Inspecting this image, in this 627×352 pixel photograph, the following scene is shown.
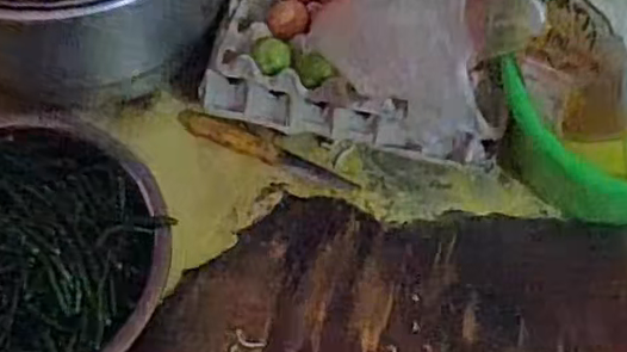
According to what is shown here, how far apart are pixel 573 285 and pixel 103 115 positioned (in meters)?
0.532

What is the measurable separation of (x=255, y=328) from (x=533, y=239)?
31.7 cm

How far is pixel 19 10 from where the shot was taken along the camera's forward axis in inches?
25.59

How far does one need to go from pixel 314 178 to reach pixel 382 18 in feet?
0.641

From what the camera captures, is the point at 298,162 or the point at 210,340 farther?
the point at 298,162

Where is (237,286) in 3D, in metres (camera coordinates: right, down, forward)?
(-0.079, 0.116, 0.783)

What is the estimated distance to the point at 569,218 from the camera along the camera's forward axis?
0.839m

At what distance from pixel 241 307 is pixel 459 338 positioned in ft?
0.740

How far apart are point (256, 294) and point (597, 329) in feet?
1.134

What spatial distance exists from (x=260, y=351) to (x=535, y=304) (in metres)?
0.290

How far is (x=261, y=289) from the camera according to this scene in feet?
2.572

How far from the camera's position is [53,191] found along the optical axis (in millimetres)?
710

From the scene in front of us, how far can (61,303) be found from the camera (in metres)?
0.662

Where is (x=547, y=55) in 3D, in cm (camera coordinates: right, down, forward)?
(21.4, -10.9, 71.3)

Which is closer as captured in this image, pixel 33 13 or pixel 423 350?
pixel 33 13

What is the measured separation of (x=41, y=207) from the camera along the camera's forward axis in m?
0.688

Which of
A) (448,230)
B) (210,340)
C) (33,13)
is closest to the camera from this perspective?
(33,13)

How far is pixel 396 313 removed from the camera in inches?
30.84

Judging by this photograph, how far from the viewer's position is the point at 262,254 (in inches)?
31.67

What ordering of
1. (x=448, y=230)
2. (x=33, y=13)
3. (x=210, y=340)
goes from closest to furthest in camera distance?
1. (x=33, y=13)
2. (x=210, y=340)
3. (x=448, y=230)

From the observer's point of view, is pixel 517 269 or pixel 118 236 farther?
pixel 517 269

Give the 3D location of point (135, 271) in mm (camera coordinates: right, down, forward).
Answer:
(-163, 87, 683)

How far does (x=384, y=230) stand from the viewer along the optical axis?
0.824 metres
